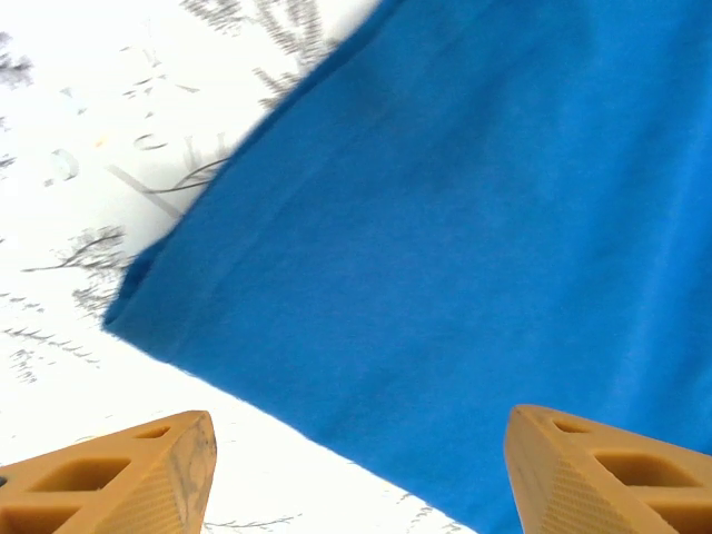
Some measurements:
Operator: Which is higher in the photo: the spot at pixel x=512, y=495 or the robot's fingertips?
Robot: the robot's fingertips
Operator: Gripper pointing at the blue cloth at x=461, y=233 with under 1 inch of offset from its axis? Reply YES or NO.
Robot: NO
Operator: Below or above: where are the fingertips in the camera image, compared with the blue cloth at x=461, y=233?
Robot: below
